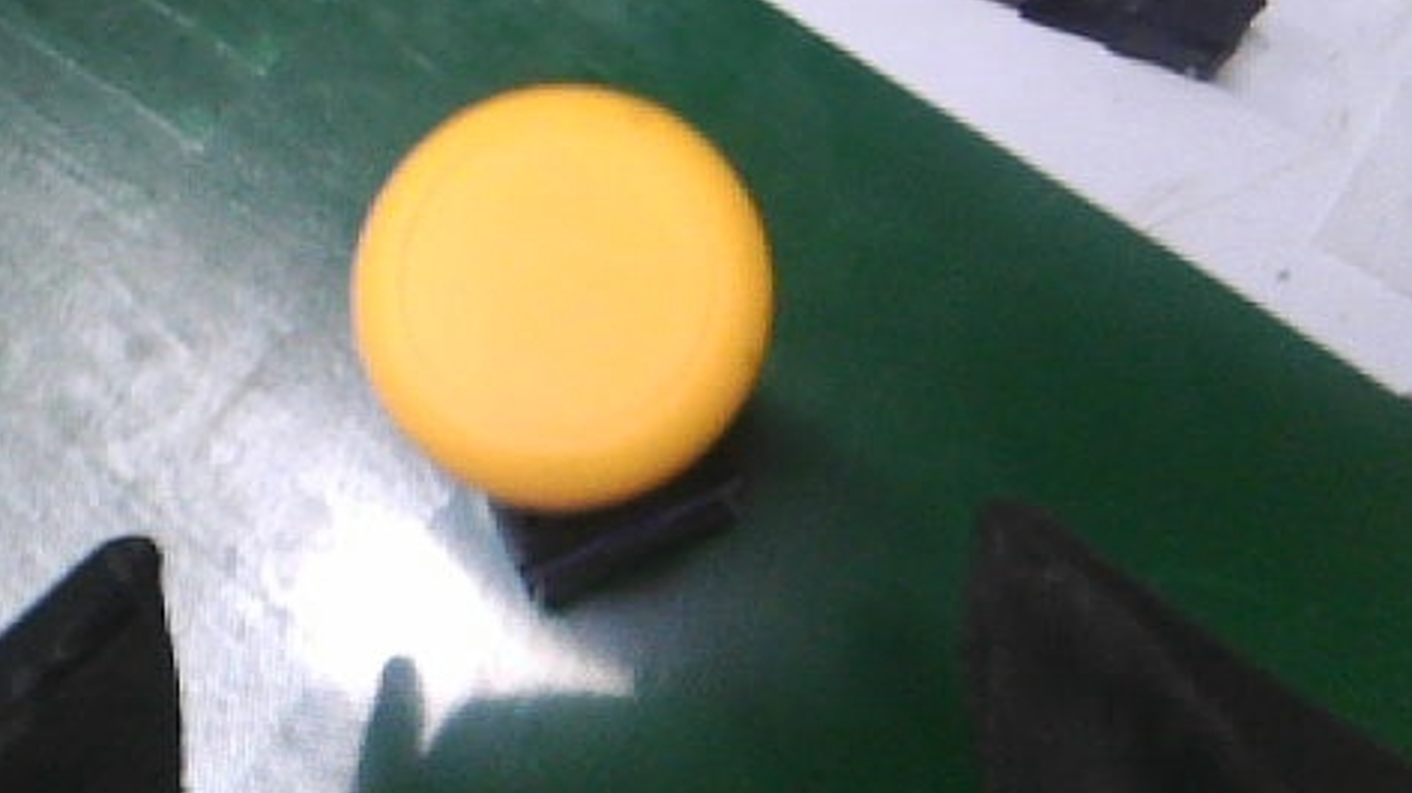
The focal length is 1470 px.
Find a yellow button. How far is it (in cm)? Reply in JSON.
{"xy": [566, 279], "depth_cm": 13.9}
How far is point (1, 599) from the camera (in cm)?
19.6
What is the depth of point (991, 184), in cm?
20.9
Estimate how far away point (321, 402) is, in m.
0.203
